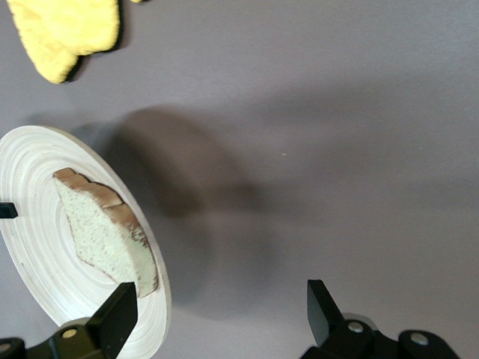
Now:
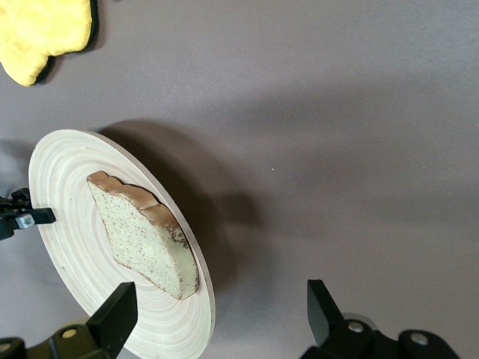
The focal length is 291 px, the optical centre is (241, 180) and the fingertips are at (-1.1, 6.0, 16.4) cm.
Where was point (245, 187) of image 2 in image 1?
[248, 178]
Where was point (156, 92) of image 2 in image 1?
[176, 86]
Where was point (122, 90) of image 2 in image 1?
[145, 86]
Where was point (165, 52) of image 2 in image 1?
[185, 50]
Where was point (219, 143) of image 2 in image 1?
[231, 134]
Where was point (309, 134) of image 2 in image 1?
[315, 125]
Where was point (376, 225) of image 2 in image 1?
[376, 211]
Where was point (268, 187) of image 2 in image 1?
[271, 178]
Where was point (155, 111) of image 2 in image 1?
[175, 103]
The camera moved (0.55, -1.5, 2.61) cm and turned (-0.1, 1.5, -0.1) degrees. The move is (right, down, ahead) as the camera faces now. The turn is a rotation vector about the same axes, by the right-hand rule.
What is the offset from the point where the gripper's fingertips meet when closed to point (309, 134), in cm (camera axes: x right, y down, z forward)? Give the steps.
Same point in image 1: (315, 125)
Lens distortion: small
Without the rotation = (315, 125) rotated by (0.1, -1.5, 0.1) degrees = (307, 125)
Disparity in y = 125 - 134 = -9 px, too small to triangulate
Estimated depth ~ 22.7 cm
Right of the camera = (x - centre x) * depth / focal length = (309 - 241) * 22.7 / 291 = 5.3 cm
Down from the camera = (y - centre y) * depth / focal length = (134 - 180) * 22.7 / 291 = -3.6 cm
Offset = (right, down, depth) - fingertips = (5.3, -3.6, 22.7) - (-1.1, 6.0, 16.4) = (6.4, -9.6, 6.3) cm
Would closing now pinch that exact spot? no
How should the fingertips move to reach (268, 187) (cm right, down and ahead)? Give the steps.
Same point in image 1: (271, 178)
Lens distortion: small
Without the rotation = (271, 178) rotated by (0.1, -1.5, 0.1) degrees = (263, 178)
Disparity in y = 178 - 187 = -9 px, too small to triangulate
Estimated depth ~ 25.9 cm
Right of the camera = (x - centre x) * depth / focal length = (268 - 241) * 25.9 / 291 = 2.4 cm
Down from the camera = (y - centre y) * depth / focal length = (187 - 180) * 25.9 / 291 = 0.6 cm
Offset = (right, down, depth) - fingertips = (2.4, 0.6, 25.9) - (-1.1, 6.0, 16.4) = (3.5, -5.4, 9.5) cm
Would closing now pinch that exact spot? no
